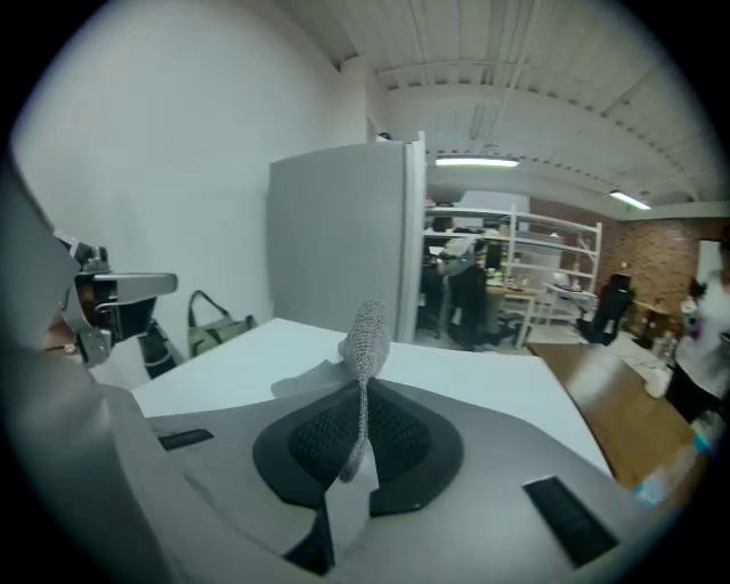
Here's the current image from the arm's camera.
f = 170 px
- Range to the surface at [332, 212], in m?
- 0.530m
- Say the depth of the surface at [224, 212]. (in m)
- 0.518m
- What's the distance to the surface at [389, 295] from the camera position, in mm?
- 557mm
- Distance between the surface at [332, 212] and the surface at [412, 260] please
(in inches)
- 11.7in
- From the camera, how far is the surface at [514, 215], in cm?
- 223.1cm
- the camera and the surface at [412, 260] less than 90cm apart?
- yep
